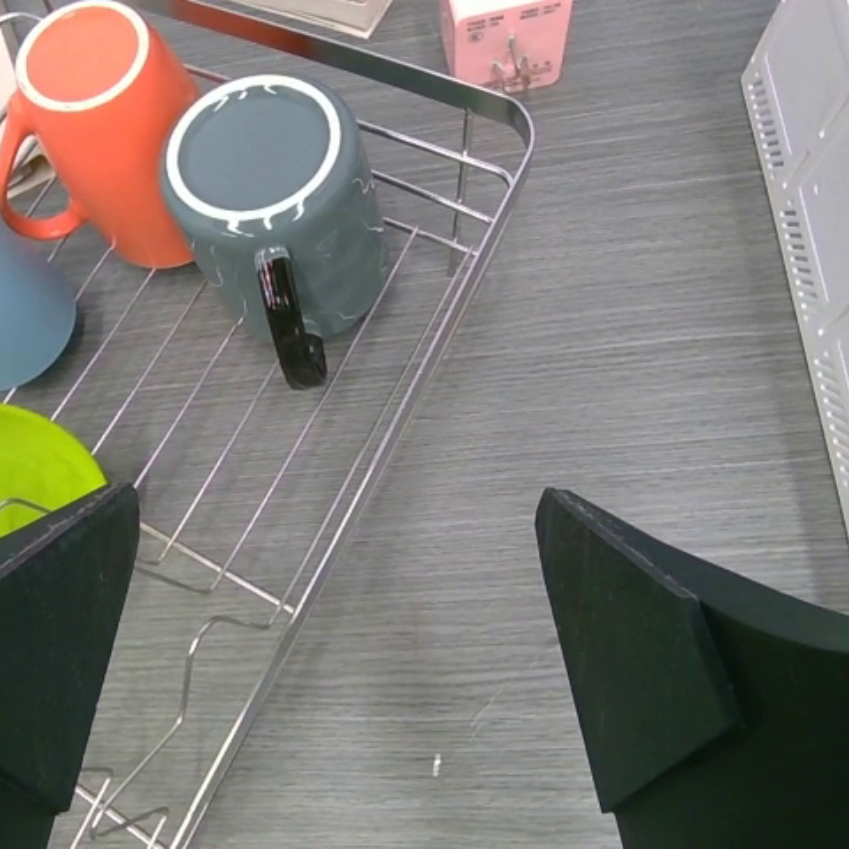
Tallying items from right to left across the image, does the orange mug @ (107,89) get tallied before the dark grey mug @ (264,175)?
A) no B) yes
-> A
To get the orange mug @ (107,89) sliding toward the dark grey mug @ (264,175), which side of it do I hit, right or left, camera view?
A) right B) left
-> B
